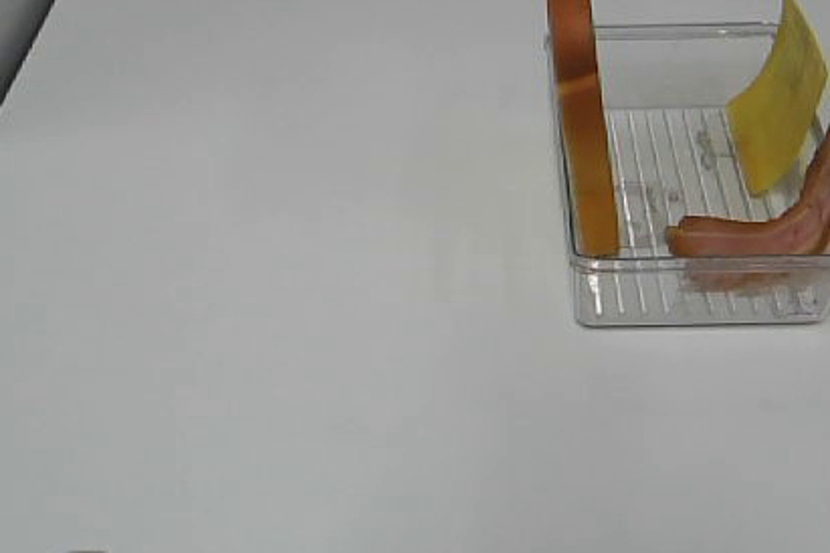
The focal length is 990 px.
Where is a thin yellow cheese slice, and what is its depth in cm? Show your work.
Location: (770, 116)
Edge pixels: (745, 179), (805, 20)
Apparent span = sqrt((805 - 745)^2 + (179 - 20)^2) = 170 px
Actual span: about 8.6 cm
Distance = focal length * actual span / apparent span = 990 * 8.6 / 170 = 50.1 cm
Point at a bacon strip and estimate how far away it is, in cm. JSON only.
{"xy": [802, 229], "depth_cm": 49.3}
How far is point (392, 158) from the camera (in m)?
0.56
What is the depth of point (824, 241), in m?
0.48
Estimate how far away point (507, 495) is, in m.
0.42
